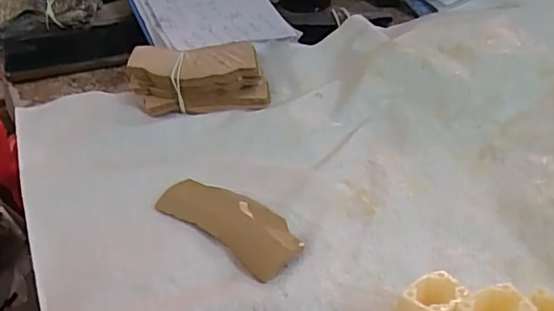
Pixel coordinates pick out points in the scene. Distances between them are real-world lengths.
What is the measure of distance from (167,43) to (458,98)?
0.925 feet

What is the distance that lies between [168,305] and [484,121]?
309 mm

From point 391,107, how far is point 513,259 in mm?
172

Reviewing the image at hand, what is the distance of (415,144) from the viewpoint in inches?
17.35

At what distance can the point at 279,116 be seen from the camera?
0.471 metres

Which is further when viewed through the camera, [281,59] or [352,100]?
[281,59]

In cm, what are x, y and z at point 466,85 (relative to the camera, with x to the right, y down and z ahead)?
(17.2, -6.3, 48.1)

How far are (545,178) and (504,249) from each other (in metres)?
0.074

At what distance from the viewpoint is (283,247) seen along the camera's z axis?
35.2cm

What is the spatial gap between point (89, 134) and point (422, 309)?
0.312m

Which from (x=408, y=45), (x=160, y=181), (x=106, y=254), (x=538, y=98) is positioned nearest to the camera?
(x=106, y=254)

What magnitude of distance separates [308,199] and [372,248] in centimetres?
6.2

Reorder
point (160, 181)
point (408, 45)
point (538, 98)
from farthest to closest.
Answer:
1. point (408, 45)
2. point (538, 98)
3. point (160, 181)

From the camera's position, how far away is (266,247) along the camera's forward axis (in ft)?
1.162

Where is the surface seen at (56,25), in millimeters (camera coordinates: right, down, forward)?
(-248, -147, 597)

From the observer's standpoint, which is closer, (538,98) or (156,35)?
(538,98)

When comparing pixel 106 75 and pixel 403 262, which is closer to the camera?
pixel 403 262

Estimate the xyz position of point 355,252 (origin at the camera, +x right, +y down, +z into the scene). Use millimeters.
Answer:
(52, 64, 349)

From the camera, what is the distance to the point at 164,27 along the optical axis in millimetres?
553

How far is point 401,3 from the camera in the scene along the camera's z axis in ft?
2.232

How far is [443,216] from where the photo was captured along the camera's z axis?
1.259ft

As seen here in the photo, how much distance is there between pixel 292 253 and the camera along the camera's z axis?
34.7 cm

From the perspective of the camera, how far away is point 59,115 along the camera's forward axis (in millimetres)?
474
